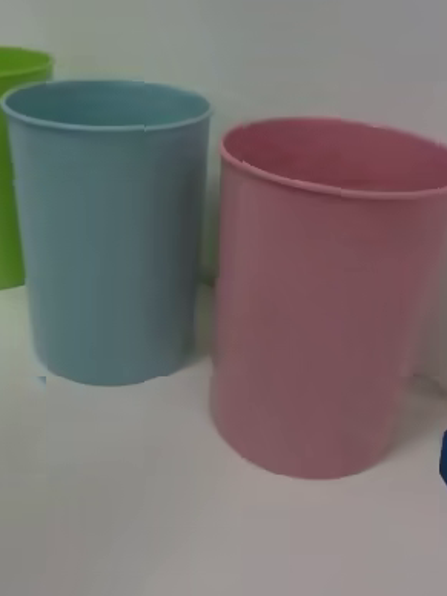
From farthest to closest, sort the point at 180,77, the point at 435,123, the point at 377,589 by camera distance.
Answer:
the point at 180,77 > the point at 435,123 > the point at 377,589

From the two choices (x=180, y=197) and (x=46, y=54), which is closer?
(x=180, y=197)

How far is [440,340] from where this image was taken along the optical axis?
20.23 inches

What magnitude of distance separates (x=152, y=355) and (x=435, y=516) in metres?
0.248

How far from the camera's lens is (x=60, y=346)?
502 millimetres

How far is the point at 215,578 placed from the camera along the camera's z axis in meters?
0.368

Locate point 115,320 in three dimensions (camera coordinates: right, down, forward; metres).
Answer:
(-0.085, 0.017, 0.480)

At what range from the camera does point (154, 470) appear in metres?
0.439

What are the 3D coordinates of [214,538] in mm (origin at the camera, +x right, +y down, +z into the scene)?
(-6, 155, 393)

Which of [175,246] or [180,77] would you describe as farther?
[180,77]

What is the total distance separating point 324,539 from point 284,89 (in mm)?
354

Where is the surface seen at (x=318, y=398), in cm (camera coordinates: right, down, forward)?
(6.2, 6.6, 40.1)

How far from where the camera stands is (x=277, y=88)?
515 mm

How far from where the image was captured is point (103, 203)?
0.424 metres

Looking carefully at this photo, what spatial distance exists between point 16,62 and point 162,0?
0.189 m

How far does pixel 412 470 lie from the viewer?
457 millimetres

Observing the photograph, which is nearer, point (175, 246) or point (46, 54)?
point (175, 246)

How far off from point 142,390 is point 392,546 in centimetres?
22.9

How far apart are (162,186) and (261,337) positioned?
0.132 m

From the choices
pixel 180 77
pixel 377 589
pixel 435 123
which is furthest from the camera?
pixel 180 77

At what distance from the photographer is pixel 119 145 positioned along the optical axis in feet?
1.315

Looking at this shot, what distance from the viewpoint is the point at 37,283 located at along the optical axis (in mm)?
483

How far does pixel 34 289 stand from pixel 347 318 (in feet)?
0.857
